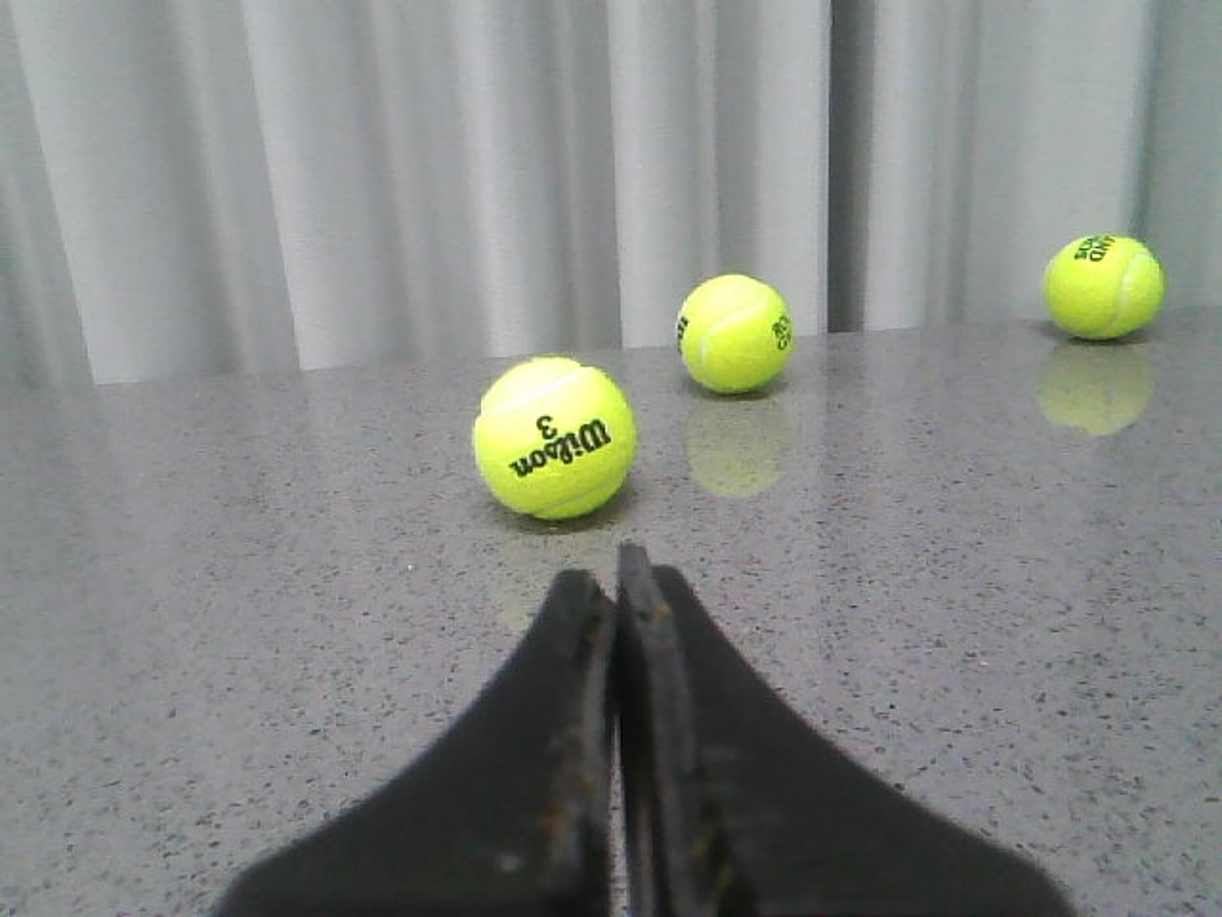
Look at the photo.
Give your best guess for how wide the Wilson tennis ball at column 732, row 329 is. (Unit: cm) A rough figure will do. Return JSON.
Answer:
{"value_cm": 7}
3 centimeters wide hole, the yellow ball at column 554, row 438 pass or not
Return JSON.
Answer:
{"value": false}
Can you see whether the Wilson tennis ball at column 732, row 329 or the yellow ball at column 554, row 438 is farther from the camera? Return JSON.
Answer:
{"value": "Wilson tennis ball"}
